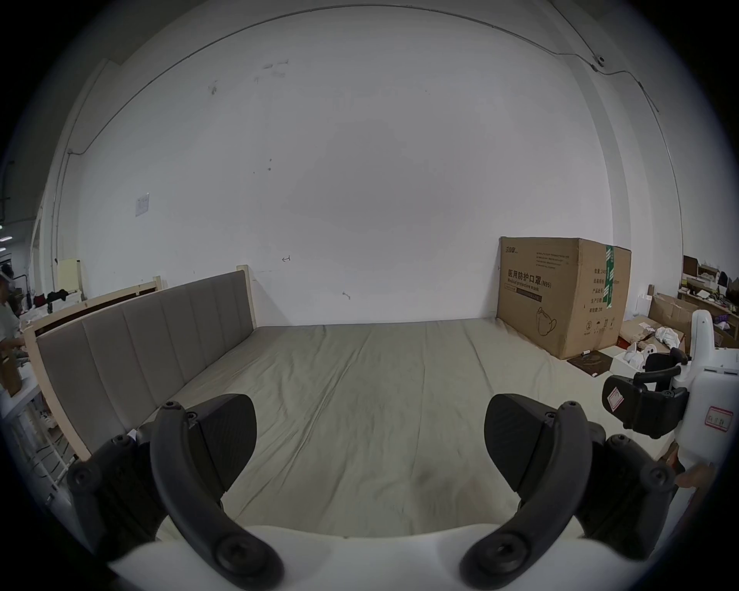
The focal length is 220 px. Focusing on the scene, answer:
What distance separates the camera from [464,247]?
3.770 feet

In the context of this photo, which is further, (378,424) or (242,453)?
(378,424)

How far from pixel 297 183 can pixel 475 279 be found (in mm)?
1151

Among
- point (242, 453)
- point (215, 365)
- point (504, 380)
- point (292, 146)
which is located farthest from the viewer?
point (292, 146)

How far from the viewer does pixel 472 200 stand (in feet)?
3.559

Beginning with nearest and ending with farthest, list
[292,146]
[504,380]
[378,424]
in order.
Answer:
[378,424]
[504,380]
[292,146]

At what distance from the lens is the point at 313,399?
58.1 cm

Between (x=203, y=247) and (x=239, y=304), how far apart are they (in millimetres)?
532

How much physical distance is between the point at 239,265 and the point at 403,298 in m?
0.983

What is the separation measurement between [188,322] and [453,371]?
99.9 cm

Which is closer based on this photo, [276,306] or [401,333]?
[401,333]

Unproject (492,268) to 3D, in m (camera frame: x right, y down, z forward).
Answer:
(0.735, -0.169, 1.176)

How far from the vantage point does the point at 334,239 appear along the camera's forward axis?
113.5 centimetres

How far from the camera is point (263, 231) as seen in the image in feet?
3.666

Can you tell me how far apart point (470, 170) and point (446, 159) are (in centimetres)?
15.6

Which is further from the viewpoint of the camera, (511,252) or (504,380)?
(511,252)

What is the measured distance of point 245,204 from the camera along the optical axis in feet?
3.538

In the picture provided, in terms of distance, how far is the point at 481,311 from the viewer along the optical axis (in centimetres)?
123.5

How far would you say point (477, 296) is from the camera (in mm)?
1213

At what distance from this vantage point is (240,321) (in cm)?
103.1

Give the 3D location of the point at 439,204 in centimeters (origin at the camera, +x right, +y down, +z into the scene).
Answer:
(37.9, -50.7, 109.4)

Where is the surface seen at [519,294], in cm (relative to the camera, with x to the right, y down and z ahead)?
(79.1, -0.9, 99.0)

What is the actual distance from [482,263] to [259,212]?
4.349 feet
